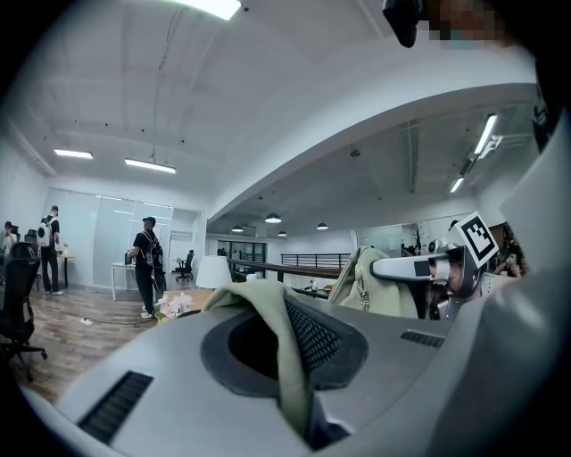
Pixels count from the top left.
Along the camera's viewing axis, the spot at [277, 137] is 175cm out.
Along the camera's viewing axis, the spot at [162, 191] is 305cm out.
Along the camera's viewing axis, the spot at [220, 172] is 375cm out.
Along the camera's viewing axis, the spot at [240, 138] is 269cm out.
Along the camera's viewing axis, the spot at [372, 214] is 528cm out.
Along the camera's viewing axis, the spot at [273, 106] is 190cm out.
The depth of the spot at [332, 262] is 667cm.
